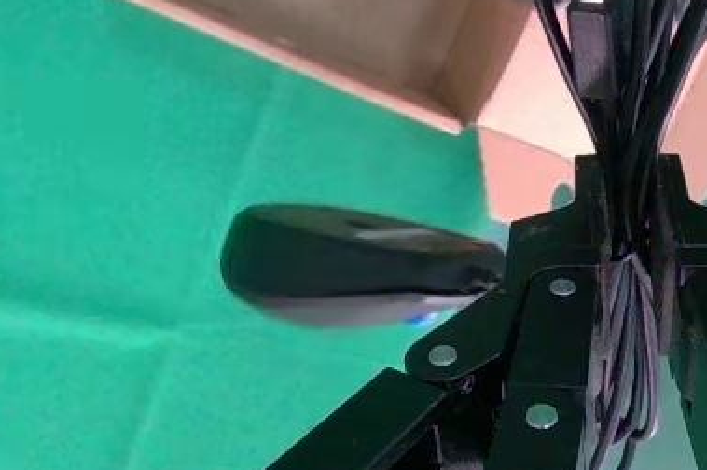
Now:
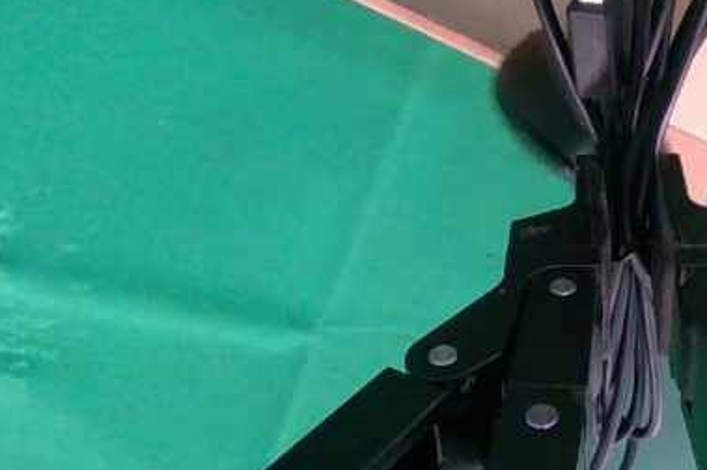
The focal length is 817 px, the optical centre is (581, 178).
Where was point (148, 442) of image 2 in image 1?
[11, 437]
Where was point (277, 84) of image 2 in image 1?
[129, 98]
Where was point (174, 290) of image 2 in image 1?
[32, 292]
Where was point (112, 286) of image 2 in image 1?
out of view
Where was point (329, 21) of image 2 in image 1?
[180, 38]
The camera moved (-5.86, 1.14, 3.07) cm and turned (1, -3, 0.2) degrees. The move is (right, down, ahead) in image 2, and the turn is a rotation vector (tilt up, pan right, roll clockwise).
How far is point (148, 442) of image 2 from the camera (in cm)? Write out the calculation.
Same point in image 1: (11, 437)
Lens distortion: too large to triangulate
Estimated depth ~ 39.8 cm
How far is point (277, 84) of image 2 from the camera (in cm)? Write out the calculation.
Same point in image 1: (129, 98)
Lens distortion: small
Corrected for the turn = (129, 98) rotated by (-1, 3, -0.2) degrees = (184, 116)
Shift in x = 184 - 277 = -93 px
Pixels from centre = 184 - 581 = -397 px
Depth = (focal length * move right - pixels from centre * move ahead) / shift = (817 * (-5.86) - (-397) * 3.07) / (-93) = (-4787.62 - (-1218.79)) / (-93) = -3568.83 / (-93) = 38.4 cm
